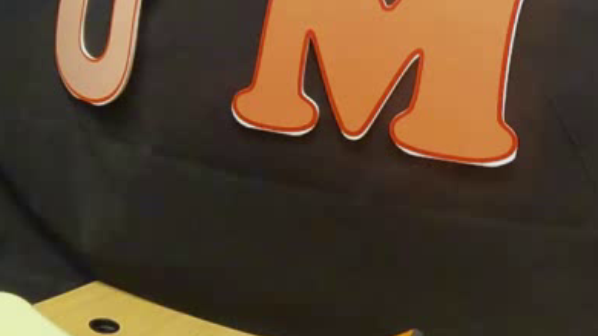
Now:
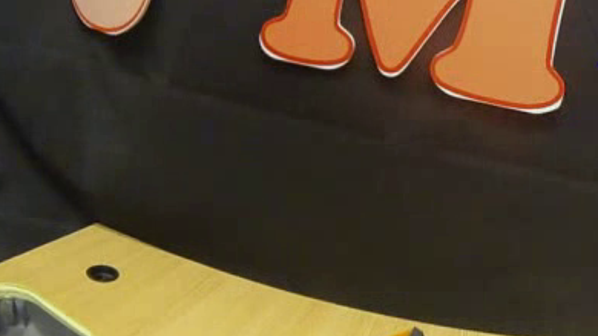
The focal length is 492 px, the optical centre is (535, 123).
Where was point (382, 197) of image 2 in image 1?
[357, 250]
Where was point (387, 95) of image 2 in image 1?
[352, 157]
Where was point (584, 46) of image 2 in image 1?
[533, 99]
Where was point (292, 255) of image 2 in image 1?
[279, 307]
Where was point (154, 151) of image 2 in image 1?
[144, 212]
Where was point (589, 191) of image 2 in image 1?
[552, 235]
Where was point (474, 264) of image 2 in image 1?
[451, 310]
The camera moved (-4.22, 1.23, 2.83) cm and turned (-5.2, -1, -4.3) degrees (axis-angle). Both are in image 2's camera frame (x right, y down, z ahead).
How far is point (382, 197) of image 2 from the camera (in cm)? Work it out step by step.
Match in image 1: (357, 250)
Lens distortion: too large to triangulate
Estimated depth ≈ 56.6 cm
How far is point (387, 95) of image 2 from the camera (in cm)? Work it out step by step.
Match in image 1: (352, 157)
Lens distortion: too large to triangulate
Estimated depth ≈ 53.0 cm
